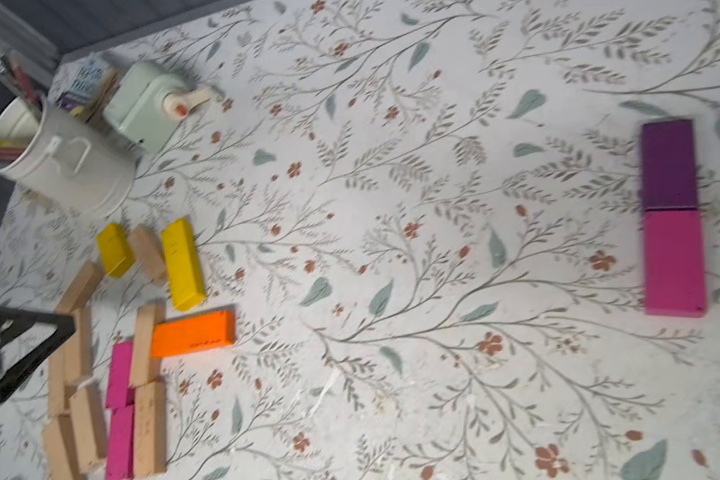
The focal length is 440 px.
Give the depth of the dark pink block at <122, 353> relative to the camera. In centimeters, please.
Roughly 44.0 centimeters.

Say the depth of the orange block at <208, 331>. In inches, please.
Looks like 15.8 inches.

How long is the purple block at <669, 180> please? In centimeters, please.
About 5.9 centimeters, I think.

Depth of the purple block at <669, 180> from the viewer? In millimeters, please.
The purple block at <669, 180> sits about 280 millimeters away.

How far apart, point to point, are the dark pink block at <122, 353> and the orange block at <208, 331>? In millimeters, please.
Estimated: 111 millimeters.

